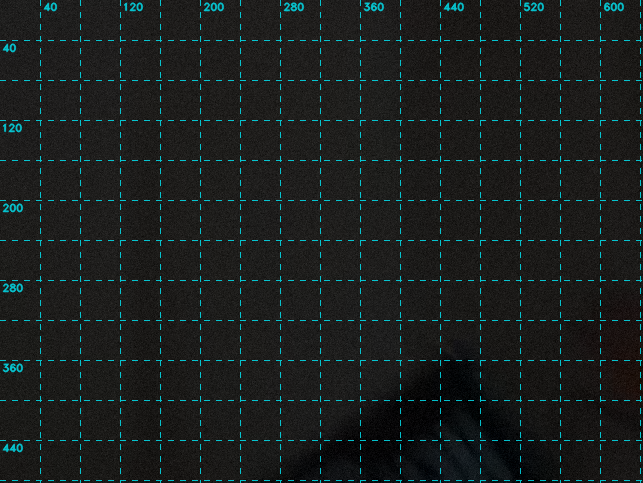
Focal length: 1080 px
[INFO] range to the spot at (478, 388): 17.9 cm
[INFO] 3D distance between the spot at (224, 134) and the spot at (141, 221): 2.1 cm
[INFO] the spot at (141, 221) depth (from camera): 18.7 cm
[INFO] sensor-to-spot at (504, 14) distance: 20.3 cm
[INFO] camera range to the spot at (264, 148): 19.2 cm
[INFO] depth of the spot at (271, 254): 18.7 cm
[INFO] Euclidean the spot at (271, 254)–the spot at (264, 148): 1.9 cm
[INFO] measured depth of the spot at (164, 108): 19.3 cm
